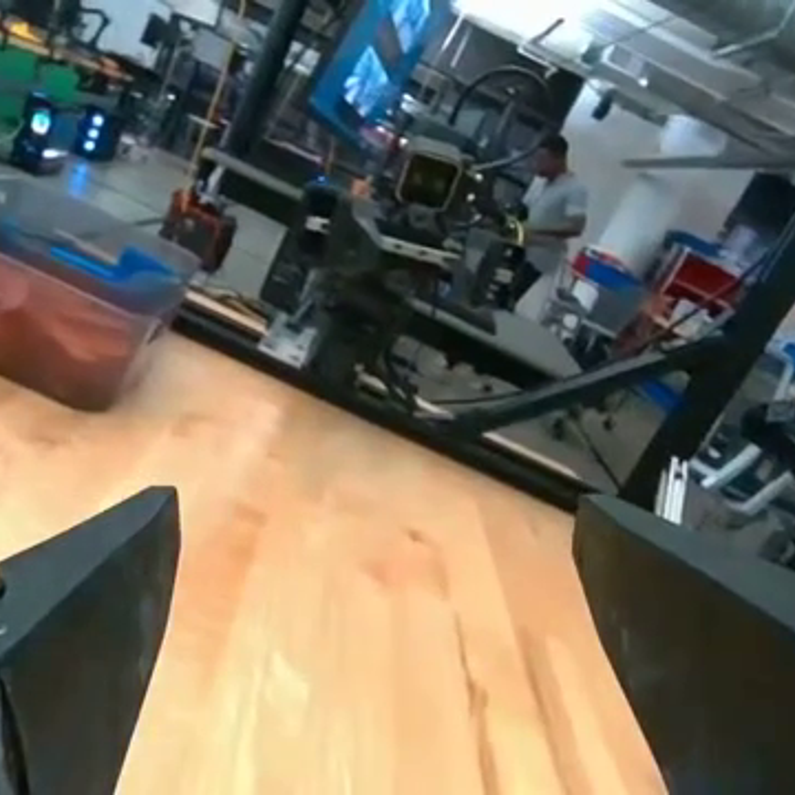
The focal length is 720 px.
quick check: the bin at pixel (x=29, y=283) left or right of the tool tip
left
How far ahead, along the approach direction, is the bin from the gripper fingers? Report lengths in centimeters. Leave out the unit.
38.6
